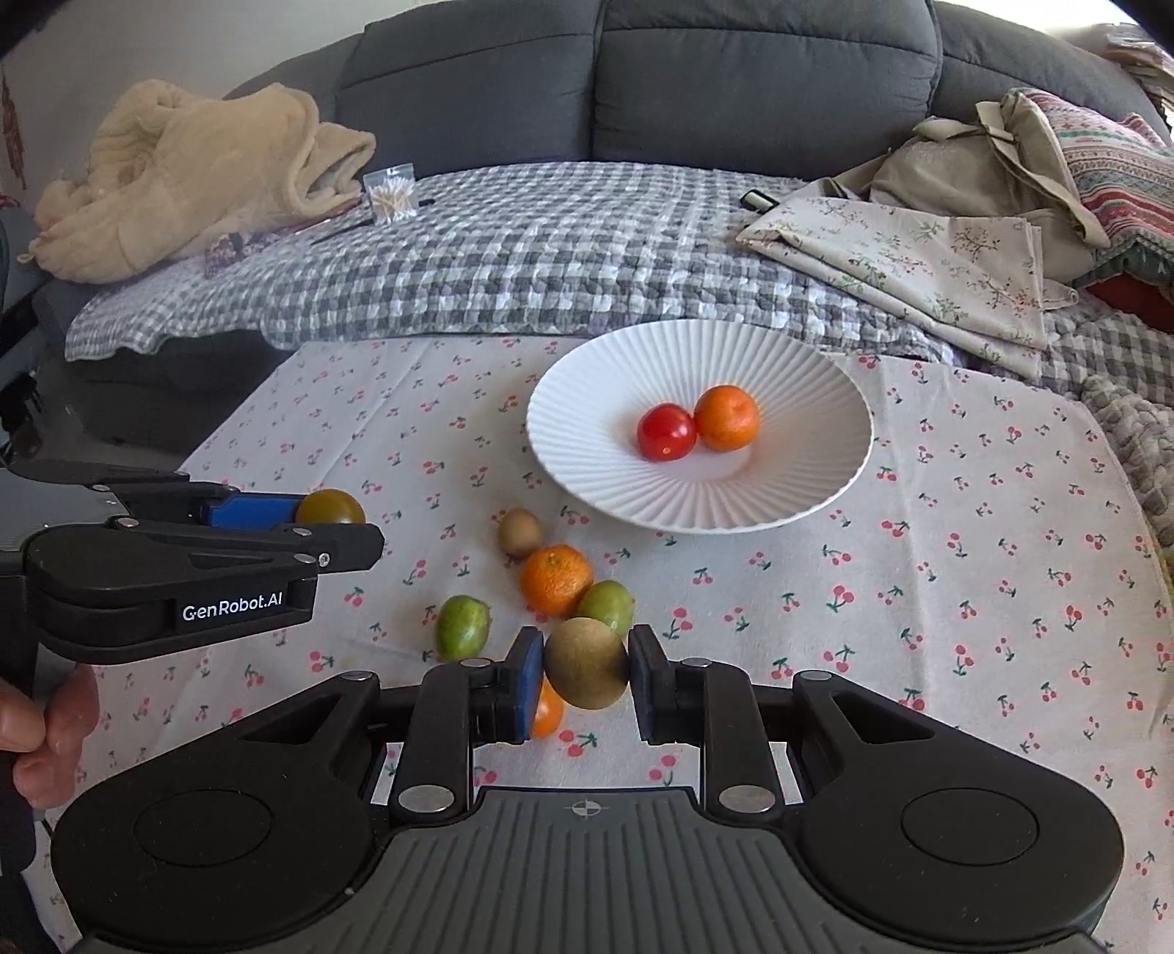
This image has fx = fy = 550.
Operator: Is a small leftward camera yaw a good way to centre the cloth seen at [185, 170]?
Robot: yes
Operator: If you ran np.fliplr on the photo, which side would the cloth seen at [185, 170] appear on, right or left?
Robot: right
